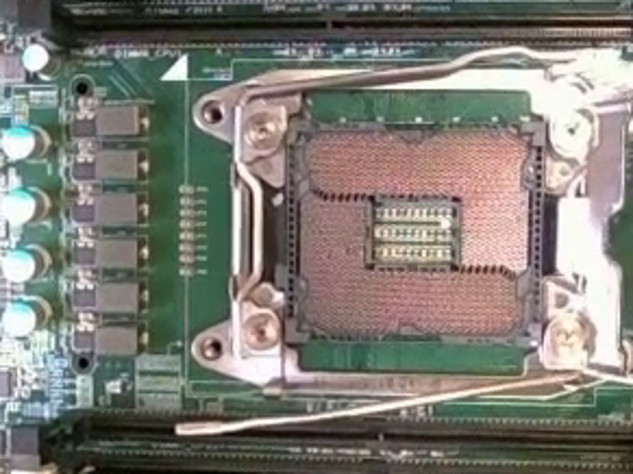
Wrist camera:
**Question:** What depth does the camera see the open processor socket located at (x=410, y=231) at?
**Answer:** 19.8 cm from the camera.

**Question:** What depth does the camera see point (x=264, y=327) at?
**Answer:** 19.6 cm from the camera.

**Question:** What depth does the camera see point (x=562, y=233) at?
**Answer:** 19.3 cm from the camera.

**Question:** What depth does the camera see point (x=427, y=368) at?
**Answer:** 19.8 cm from the camera.

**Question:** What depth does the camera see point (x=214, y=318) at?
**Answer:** 20.3 cm from the camera.

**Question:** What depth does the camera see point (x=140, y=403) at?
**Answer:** 20.5 cm from the camera.

